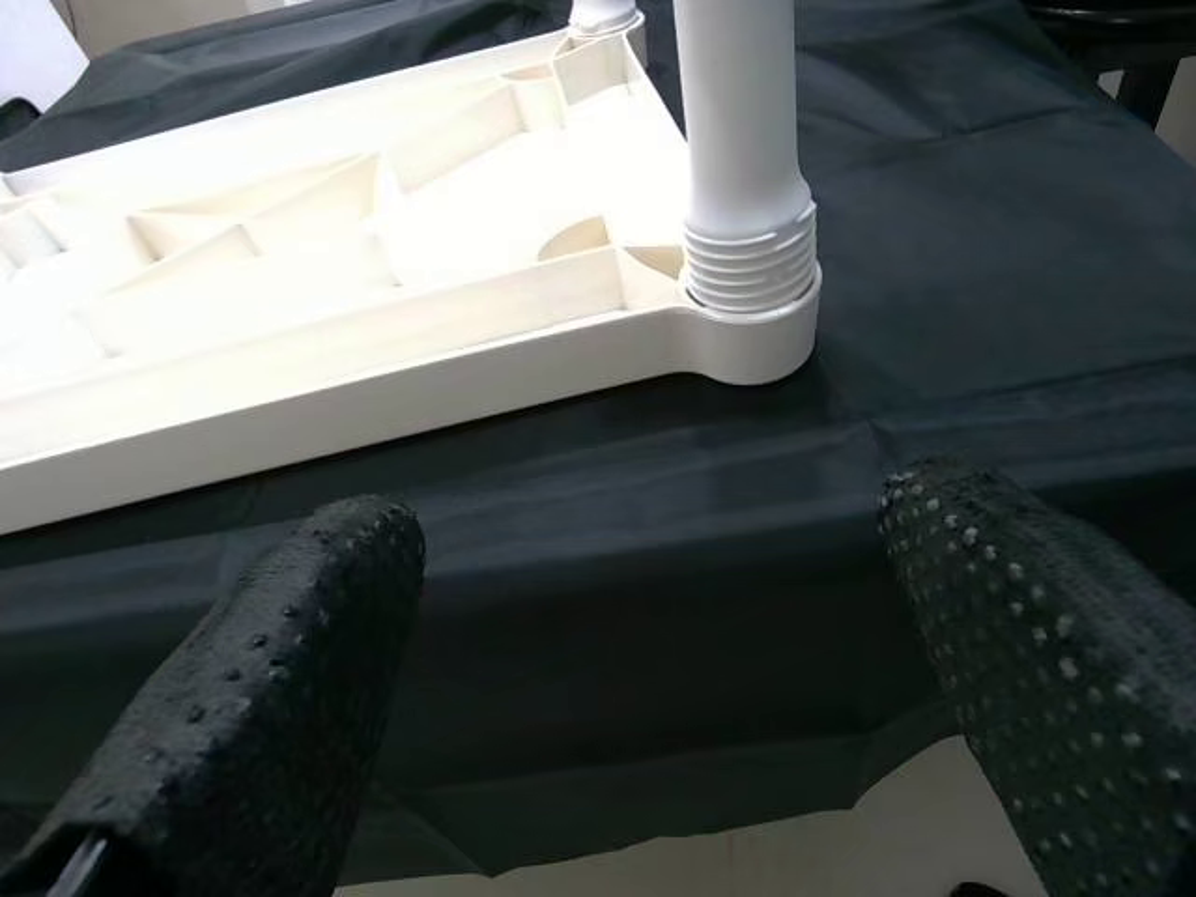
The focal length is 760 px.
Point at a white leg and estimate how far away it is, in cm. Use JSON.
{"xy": [750, 225], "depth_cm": 26.2}
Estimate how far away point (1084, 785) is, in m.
0.06
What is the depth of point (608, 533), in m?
0.29
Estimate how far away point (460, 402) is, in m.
0.31
